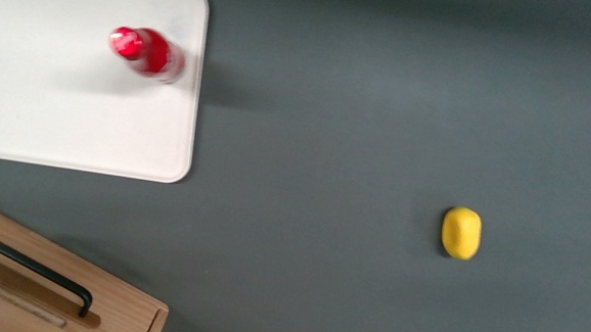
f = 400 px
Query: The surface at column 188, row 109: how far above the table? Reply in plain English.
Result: The surface at column 188, row 109 is 0 millimeters above the table.
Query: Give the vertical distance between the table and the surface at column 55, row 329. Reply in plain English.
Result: The surface at column 55, row 329 is 174 millimeters above the table.
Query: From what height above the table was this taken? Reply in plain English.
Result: The lens's height over the table is 580 millimeters.
